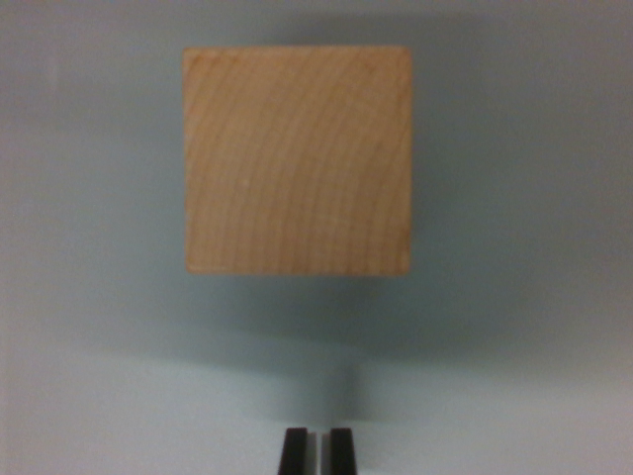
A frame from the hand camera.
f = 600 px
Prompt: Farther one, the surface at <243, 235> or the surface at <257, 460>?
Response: the surface at <257, 460>

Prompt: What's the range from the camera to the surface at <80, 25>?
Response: 157 mm

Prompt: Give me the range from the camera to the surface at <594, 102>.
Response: 155 mm

